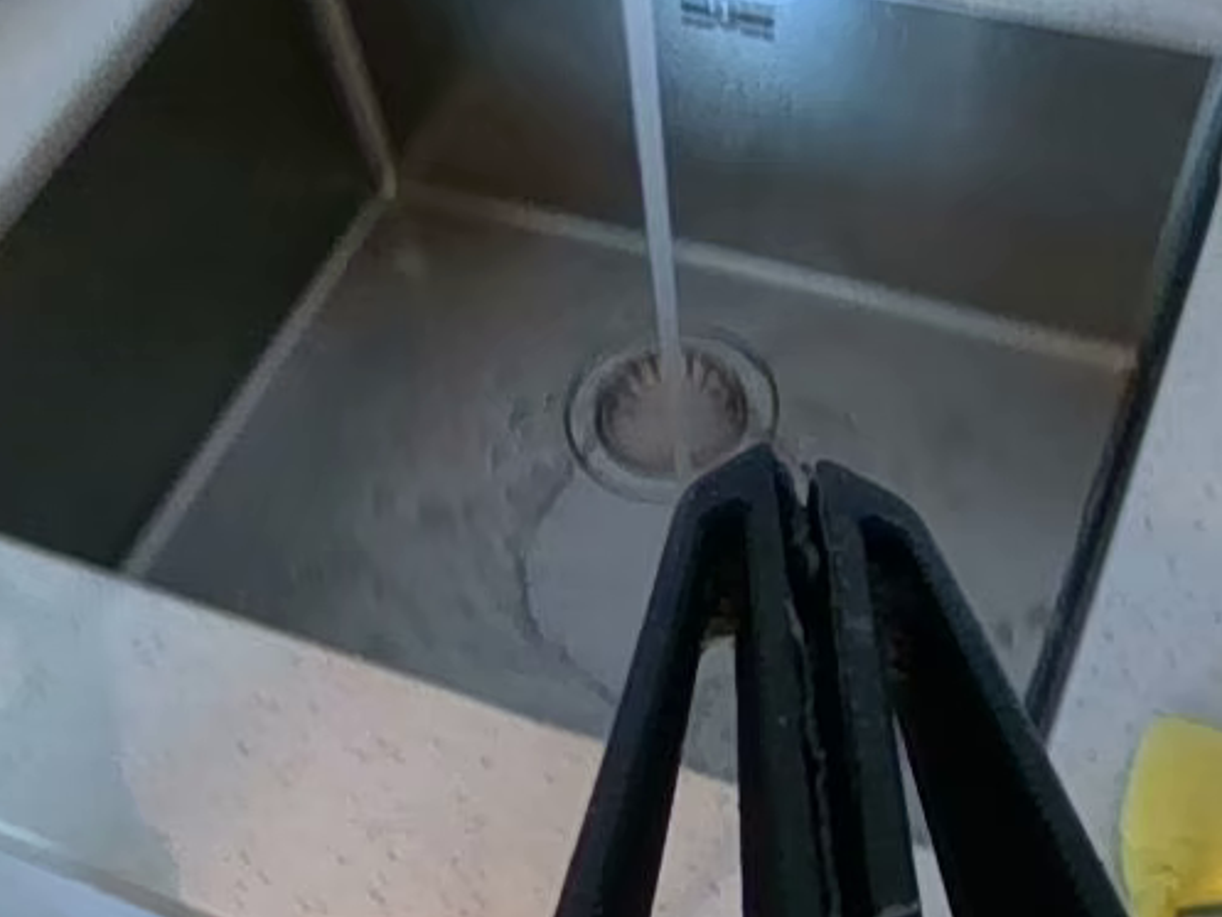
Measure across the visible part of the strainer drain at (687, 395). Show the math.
Physical span ≈ 11.3 cm
Edge pixels: (581, 459), (755, 356)
Apparent span = √((755 − 581)² + (459 − 356)²) = 202 px
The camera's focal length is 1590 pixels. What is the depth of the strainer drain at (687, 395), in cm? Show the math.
Depth = focal length × physical span ÷ apparent span = 1590 × 11.3 ÷ 202 = 88.9 cm
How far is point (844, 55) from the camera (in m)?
0.765
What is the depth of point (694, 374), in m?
0.882
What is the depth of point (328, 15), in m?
0.868
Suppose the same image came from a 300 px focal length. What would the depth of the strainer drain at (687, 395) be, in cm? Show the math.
Depth = focal length × physical span ÷ apparent span = 300 × 11.3 ÷ 202 = 16.8 cm
